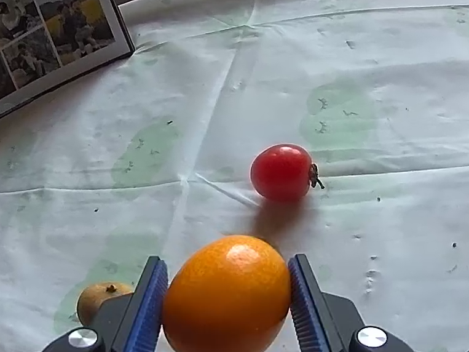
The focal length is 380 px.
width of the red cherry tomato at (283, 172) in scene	29 millimetres
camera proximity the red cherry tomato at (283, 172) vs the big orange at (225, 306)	The big orange
